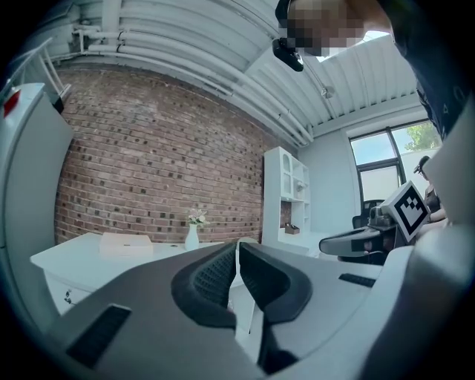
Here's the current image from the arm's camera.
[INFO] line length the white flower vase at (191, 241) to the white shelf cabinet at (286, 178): 130.2 centimetres.
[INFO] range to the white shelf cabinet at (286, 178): 141.8 centimetres.
